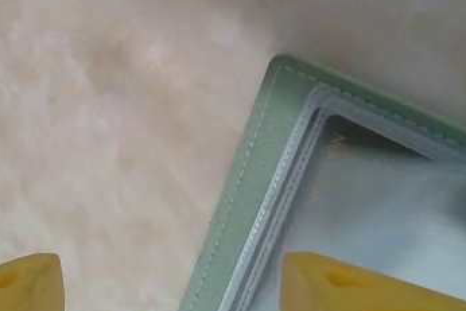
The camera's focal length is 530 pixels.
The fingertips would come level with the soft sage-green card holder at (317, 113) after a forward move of 5.0 cm.
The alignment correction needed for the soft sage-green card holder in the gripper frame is 3.8 cm right and 0.5 cm up.
